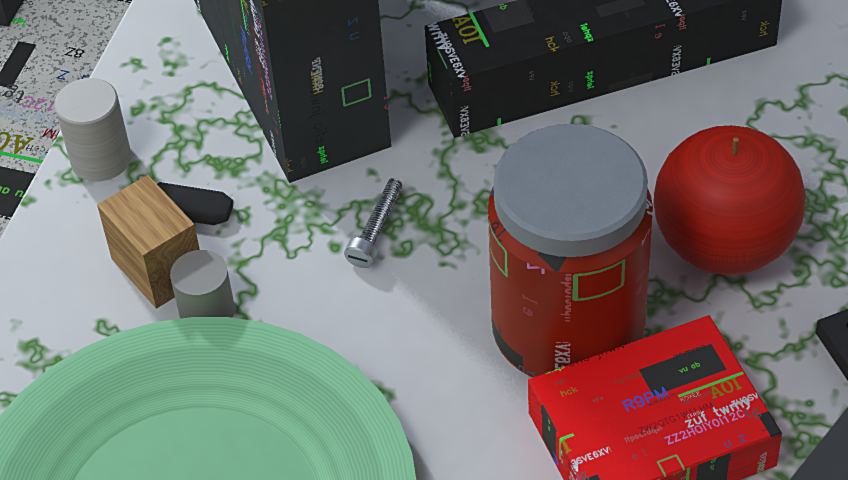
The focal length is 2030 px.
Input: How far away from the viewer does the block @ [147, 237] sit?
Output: 956 mm
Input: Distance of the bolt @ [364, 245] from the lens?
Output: 982 mm
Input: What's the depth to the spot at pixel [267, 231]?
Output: 1010 mm
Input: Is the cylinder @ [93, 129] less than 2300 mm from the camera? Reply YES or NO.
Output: YES
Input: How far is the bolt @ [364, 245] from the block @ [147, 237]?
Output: 105 mm
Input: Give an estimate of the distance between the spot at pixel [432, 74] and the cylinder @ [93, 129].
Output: 177 mm
